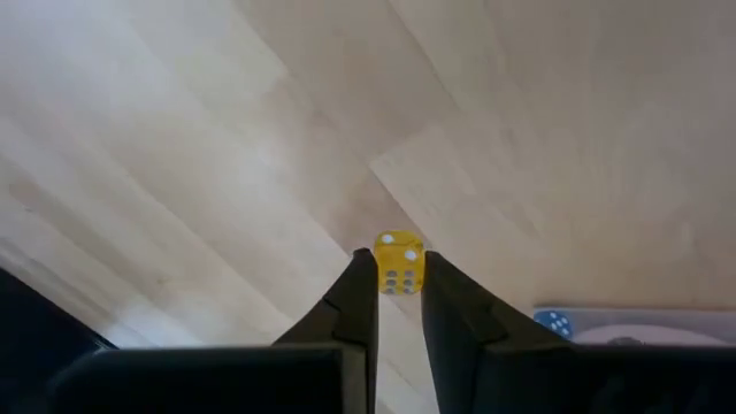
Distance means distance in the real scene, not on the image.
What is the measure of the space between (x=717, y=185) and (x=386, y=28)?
0.396 feet

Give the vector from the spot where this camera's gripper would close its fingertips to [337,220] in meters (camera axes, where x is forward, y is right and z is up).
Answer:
(0.080, -0.025, 0.012)

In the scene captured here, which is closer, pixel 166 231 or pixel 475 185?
pixel 475 185

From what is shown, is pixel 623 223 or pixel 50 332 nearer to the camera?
pixel 623 223

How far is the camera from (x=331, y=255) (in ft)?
0.685

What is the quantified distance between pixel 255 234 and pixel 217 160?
0.050 metres

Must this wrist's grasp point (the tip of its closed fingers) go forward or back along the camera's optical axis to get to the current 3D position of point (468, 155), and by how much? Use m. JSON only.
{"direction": "forward", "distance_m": 0.035}

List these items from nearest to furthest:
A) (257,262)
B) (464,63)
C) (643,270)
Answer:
(464,63) < (643,270) < (257,262)

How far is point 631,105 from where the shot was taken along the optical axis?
0.115 metres

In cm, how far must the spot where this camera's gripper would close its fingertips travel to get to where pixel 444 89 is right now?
6.6

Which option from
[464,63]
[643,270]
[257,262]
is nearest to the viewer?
[464,63]

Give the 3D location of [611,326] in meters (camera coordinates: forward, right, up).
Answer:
(0.172, 0.114, -0.056)

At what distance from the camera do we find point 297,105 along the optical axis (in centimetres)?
15.5

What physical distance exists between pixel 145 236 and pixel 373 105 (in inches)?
8.10

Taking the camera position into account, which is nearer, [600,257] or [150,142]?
[600,257]

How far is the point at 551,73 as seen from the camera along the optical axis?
11.7cm

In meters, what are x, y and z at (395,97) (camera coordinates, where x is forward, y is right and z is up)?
(0.139, 0.011, 0.041)

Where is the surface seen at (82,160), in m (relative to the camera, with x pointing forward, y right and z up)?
(0.229, -0.176, 0.029)

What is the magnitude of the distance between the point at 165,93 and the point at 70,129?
0.283 feet

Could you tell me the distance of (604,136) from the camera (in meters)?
0.124

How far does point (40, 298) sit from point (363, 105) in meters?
0.472

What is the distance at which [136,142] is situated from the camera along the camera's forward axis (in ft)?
0.663

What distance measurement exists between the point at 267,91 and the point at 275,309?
0.544ft

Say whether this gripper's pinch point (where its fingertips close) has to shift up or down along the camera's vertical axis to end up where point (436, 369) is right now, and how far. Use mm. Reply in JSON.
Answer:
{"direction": "down", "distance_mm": 19}

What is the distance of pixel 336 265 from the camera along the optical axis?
212mm

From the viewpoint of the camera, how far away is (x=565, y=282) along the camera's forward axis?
167mm

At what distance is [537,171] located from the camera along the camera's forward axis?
0.139 m
